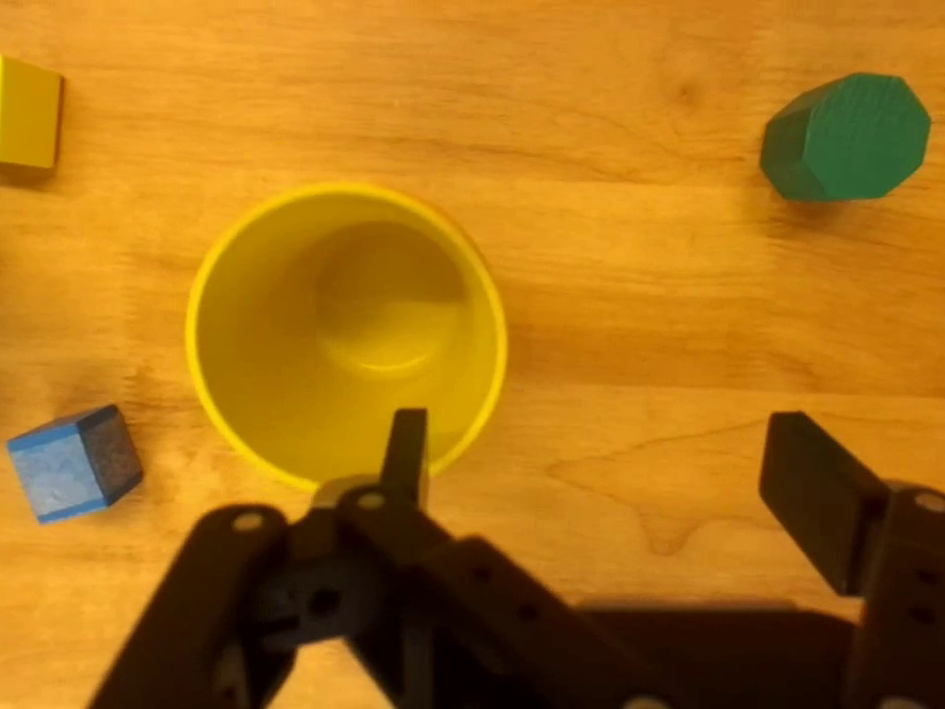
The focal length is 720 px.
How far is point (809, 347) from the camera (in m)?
0.277
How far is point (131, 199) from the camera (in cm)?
27.3
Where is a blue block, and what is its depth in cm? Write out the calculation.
Location: (75, 459)
Edge pixels: (59, 419), (94, 510)
Size in the image = √((94 − 59)² + (510 − 419)²) = 97 px
Physical size ≈ 3.6 cm
Depth = focal length × physical size / size in the image = 720 × 3.6 / 97 = 26.7 cm
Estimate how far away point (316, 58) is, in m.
0.261
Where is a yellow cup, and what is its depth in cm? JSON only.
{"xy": [346, 318], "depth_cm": 27.7}
